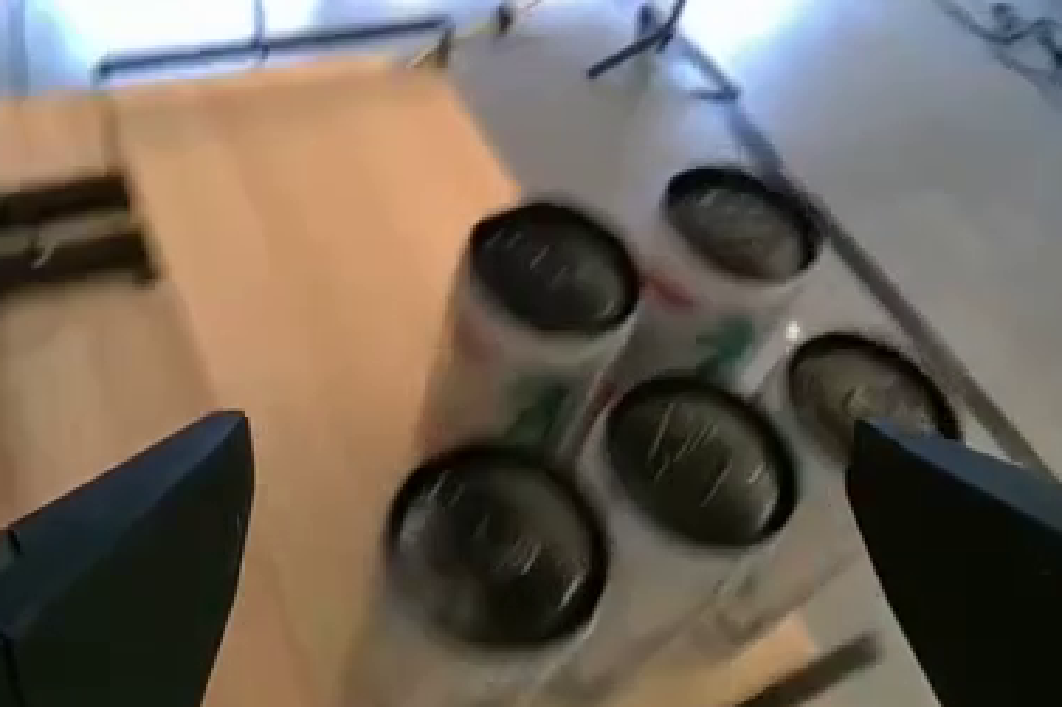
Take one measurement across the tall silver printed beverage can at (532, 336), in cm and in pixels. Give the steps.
Physical span ≈ 5.1 cm
Endpoints: (448, 317), (615, 356)
Apparent span = sqrt((615 - 448)^2 + (356 - 317)^2) = 171 px
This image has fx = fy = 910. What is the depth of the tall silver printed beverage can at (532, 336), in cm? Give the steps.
Depth = focal length * physical span / apparent span = 910 * 5.1 / 171 = 27.1 cm
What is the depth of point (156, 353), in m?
0.574
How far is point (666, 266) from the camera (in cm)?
29.3
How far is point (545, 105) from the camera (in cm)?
218.2
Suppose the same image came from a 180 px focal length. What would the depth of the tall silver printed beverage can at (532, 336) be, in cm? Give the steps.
Depth = focal length * physical span / apparent span = 180 * 5.1 / 171 = 5.4 cm
